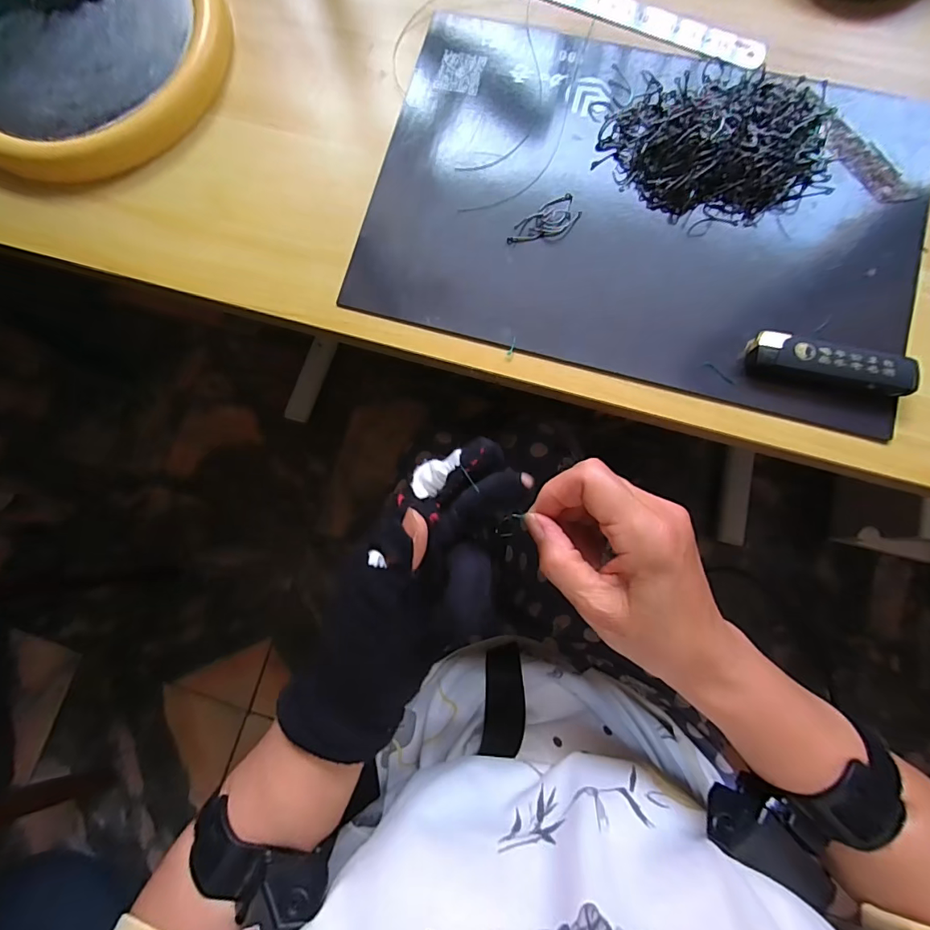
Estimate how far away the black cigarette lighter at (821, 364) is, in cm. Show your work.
Edge pixels: (744, 350), (919, 384)
Real size: about 9.1 cm
Size in the image = sqrt((919 - 744)^2 + (384 - 350)^2) = 178 px
Focal length: about 460 px
Depth = focal length * real size / size in the image = 460 * 9.1 / 178 = 23.5 cm
